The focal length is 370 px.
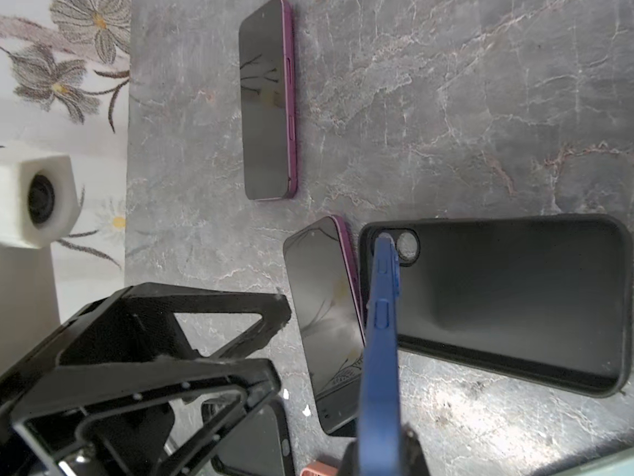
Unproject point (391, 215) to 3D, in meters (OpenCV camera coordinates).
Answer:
(0.050, -0.013, 0.236)

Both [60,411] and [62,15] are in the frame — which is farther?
[62,15]

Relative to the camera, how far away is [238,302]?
0.682 feet

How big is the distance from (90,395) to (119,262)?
635 millimetres

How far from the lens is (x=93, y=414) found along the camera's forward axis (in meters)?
0.14

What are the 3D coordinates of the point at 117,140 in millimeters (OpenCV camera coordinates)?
(-313, -147, 678)

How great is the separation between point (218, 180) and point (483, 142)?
0.976 feet

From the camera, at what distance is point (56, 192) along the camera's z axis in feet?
0.55

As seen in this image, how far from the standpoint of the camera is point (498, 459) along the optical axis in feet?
0.60

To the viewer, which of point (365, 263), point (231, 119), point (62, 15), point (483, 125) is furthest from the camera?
point (62, 15)

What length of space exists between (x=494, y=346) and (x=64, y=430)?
0.598 ft

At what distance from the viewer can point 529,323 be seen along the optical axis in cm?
16.9

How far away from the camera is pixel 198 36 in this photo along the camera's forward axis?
0.45 metres

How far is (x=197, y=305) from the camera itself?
0.21m

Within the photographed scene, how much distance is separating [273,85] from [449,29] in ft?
0.52

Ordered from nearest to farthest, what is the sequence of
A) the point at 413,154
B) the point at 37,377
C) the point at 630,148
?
the point at 630,148 < the point at 37,377 < the point at 413,154

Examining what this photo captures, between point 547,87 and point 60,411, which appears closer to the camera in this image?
point 60,411

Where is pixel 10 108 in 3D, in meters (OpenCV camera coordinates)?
(-0.410, -0.165, 0.603)

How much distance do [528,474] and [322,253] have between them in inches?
6.93

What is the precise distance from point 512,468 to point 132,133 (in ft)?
2.11

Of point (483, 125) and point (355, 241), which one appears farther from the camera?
point (355, 241)

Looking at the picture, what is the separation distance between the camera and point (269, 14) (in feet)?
1.04

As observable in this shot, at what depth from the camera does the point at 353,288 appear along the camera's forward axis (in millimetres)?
254
